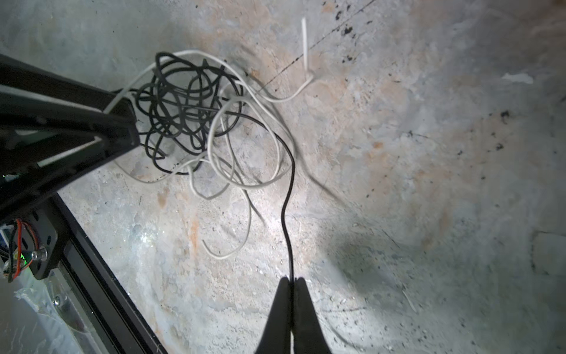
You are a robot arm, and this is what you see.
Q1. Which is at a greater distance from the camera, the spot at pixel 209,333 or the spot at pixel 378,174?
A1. I think the spot at pixel 209,333.

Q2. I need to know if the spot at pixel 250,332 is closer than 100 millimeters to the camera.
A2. no

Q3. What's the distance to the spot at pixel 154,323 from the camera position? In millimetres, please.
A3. It's 175 millimeters away.

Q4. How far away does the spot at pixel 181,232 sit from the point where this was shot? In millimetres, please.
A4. That's 162 millimeters.

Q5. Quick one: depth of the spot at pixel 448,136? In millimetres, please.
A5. About 102 millimeters from the camera.

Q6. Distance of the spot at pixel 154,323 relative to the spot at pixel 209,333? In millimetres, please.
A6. 60 millimeters or so.

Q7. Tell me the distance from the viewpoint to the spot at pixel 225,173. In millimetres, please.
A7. 145 millimeters, roughly.

